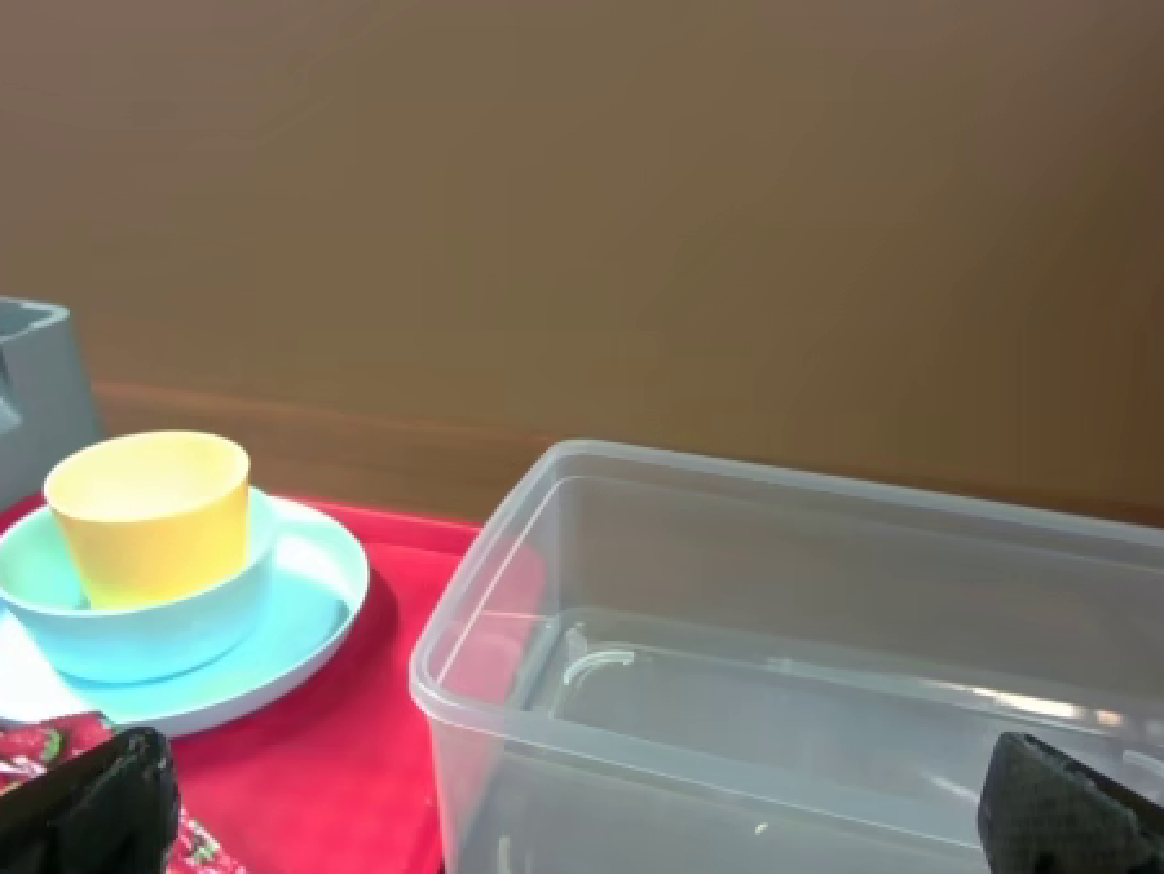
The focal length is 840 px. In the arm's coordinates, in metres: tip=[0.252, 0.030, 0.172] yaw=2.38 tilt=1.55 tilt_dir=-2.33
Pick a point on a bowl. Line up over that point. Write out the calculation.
Bowl: pixel (117, 645)
Where the gripper would land: below the image
Offset right in the image ≈ -0.171 m
Offset up in the image ≈ 0.189 m
Image right, in the arm's axes = (cos(yaw), sin(yaw)) = (cos(2.38), sin(2.38)) = (-0.724, 0.690)
Image up, in the arm's axes = (-sin(yaw), cos(yaw)) = (-0.690, -0.724)
Move = offset right * image right + offset up * image up = -0.171 * (-0.724, 0.690) + 0.189 * (-0.690, -0.724) = (-0.007, -0.255) m
Target = tip + move = (0.252, 0.030) + (-0.007, -0.255) = (0.245, -0.225) m
Distance to move = sqrt((-0.007)^2 + (-0.255)^2) = 0.255 m
Lined up already (within 0.02 m)? 0.255 >= 0.02, so no
